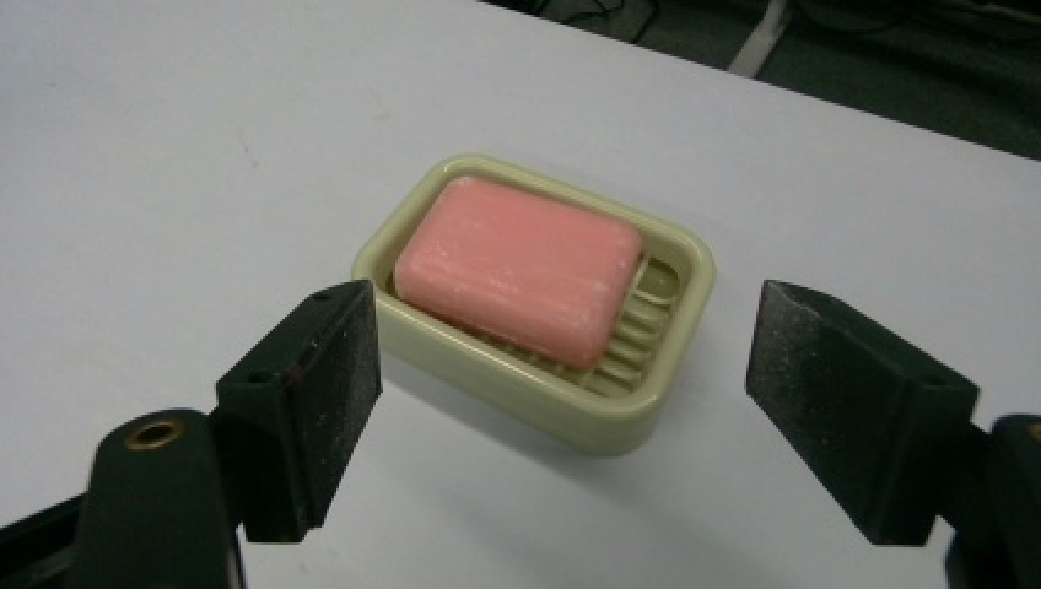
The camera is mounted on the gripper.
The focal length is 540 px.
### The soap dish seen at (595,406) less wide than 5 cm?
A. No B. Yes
A

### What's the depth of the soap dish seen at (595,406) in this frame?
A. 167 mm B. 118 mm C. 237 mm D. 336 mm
A

